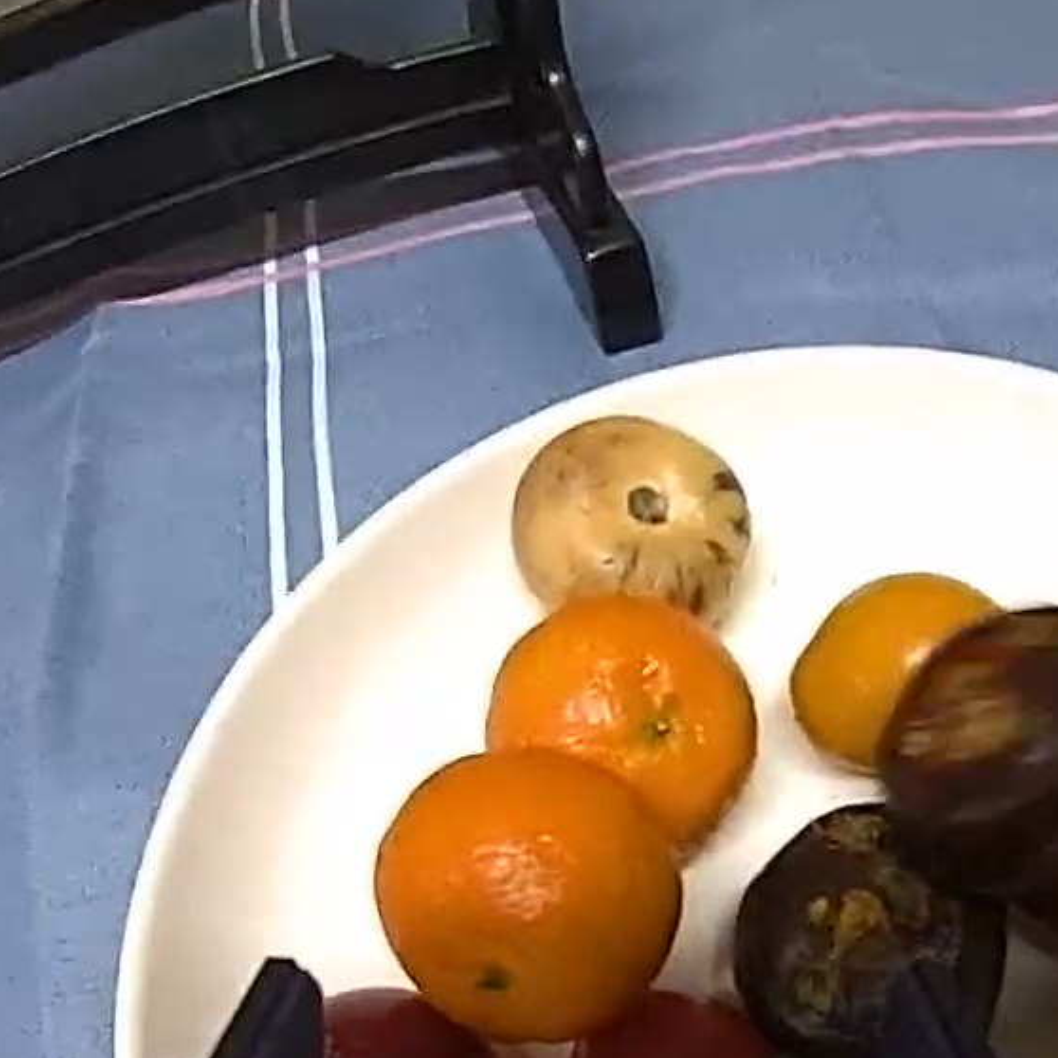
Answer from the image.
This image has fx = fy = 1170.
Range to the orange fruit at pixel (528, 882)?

Estimated at 15.3cm.

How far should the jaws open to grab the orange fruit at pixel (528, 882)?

I'd estimate 4.0cm.

